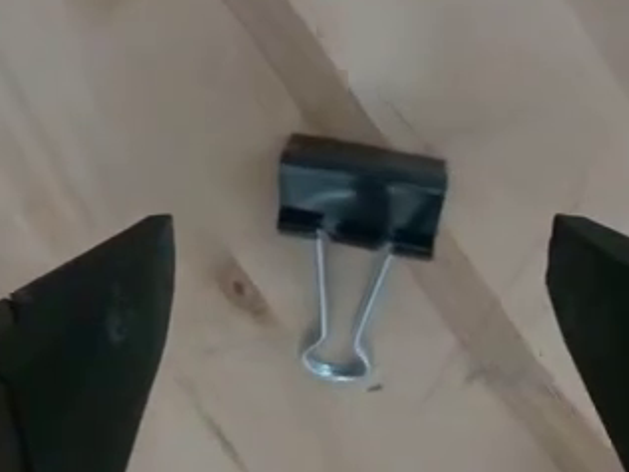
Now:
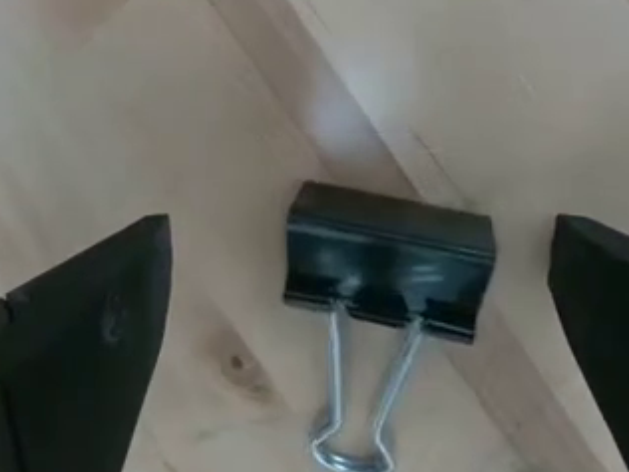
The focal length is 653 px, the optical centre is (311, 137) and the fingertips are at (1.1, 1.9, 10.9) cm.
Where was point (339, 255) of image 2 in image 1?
[323, 194]
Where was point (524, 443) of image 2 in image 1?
[476, 348]
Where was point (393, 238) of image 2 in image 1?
[367, 179]
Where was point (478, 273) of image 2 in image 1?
[433, 202]
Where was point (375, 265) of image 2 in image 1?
[352, 201]
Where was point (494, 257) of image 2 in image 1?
[447, 191]
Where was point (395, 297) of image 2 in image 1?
[369, 226]
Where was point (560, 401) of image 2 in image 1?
[503, 307]
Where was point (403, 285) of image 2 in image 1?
[375, 216]
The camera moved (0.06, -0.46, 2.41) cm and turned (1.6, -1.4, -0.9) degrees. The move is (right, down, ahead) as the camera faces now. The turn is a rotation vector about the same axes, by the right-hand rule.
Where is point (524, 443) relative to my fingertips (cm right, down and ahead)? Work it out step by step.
Same point in image 1: (476, 348)
Lens distortion: small
Corrected for the turn = (476, 348) rotated by (-1.6, 1.4, 0.9) degrees = (491, 373)
Parallax in y = 373 − 443 = -70 px
Pixels from centre = 373 − 137 = 236 px
Depth = (focal length × move down − pixels from centre × move ahead) / parallax = (653 × (-0.46) − 236 × 2.41) / (-70) = (-300.38 − 568.76) / (-70) = -869.14 / (-70) = 12.4 cm
Right of the camera = (x − centre x) × depth / focal length = (524 − 311) × 12.4 / 653 = 4.0 cm
Down from the camera = (y − centre y) × depth / focal length = (443 − 137) × 12.4 / 653 = 5.8 cm
Offset = (right, down, depth) − fingertips = (4.0, 5.8, 12.4) − (1.1, 1.9, 10.9) = (2.9, 3.9, 1.5) cm
Is that point where the fingertips would close? no
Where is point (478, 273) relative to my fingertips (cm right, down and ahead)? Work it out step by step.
Same point in image 1: (433, 202)
Lens distortion: small
Corrected for the turn = (433, 202) rotated by (-1.6, 1.4, 0.9) degrees = (449, 223)
Parallax in y = 223 − 273 = -50 px
Pixels from centre = 223 − 137 = 86 px
Depth = (focal length × move down − pixels from centre × move ahead) / parallax = (653 × (-0.46) − 86 × 2.41) / (-50) = (-300.38 − 207.26) / (-50) = -507.64 / (-50) = 10.2 cm
Right of the camera = (x − centre x) × depth / focal length = (478 − 311) × 10.2 / 653 = 2.6 cm
Down from the camera = (y − centre y) × depth / focal length = (273 − 137) × 10.2 / 653 = 2.1 cm
Offset = (right, down, depth) − fingertips = (2.6, 2.1, 10.2) − (1.1, 1.9, 10.9) = (1.5, 0.2, -0.7) cm
Is that point where the fingertips would close? yes
